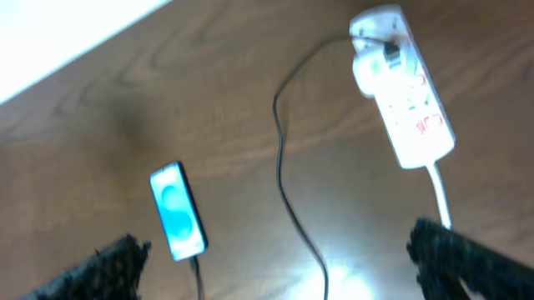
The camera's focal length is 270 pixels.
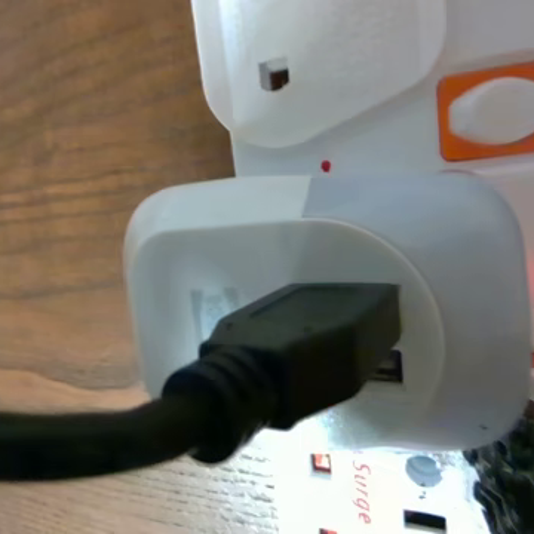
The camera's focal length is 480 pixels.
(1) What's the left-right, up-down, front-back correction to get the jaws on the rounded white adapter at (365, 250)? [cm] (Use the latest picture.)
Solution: right by 2.2 centimeters, up by 4.6 centimeters, back by 1.1 centimeters
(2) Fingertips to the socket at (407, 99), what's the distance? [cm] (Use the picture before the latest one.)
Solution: ~31.4 centimeters
